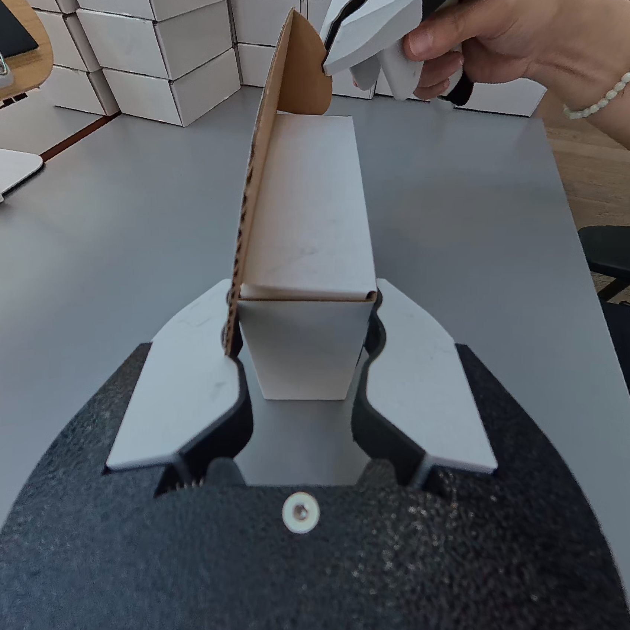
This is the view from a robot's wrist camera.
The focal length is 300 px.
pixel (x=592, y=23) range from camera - 19.7cm
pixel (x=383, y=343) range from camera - 9.1cm
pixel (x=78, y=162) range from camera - 34.1cm
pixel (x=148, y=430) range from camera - 6.5cm
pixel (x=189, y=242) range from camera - 27.2cm
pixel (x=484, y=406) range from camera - 7.3cm
